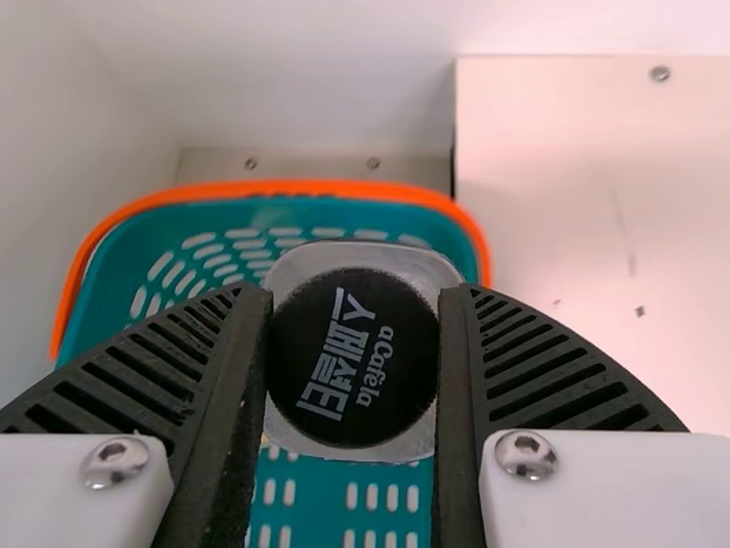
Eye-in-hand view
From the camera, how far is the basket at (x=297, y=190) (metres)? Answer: The estimated depth of the basket at (x=297, y=190) from the camera is 0.384 m.
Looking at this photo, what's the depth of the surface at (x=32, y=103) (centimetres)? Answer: Relative to the camera, the surface at (x=32, y=103) sits at a depth of 42.6 cm.
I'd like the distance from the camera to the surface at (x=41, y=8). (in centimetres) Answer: The z-distance from the camera to the surface at (x=41, y=8) is 41.5 cm.
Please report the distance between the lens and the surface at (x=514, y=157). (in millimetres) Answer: The distance from the camera to the surface at (x=514, y=157) is 416 mm.
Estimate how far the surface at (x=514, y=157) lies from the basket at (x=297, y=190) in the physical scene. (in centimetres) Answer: The distance separating the basket at (x=297, y=190) and the surface at (x=514, y=157) is roughly 17.3 cm.
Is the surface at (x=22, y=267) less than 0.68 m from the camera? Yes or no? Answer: yes
